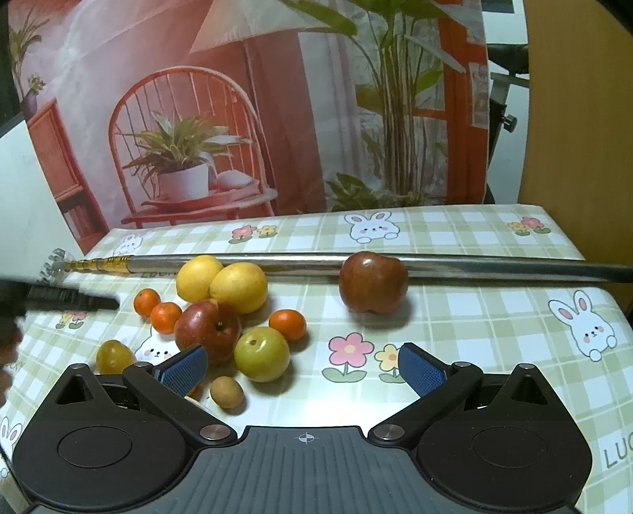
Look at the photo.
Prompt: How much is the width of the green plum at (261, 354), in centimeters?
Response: Approximately 4.7 centimeters.

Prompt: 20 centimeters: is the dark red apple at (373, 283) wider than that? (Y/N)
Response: N

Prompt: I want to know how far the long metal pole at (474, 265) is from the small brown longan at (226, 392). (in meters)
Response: About 0.276 meters, straight-line.

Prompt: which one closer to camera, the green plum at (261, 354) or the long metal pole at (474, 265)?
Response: Should be the green plum.

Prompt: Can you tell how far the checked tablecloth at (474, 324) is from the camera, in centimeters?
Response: That's 25.2 centimeters.

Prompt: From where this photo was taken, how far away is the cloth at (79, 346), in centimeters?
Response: I'd estimate 31.9 centimeters.

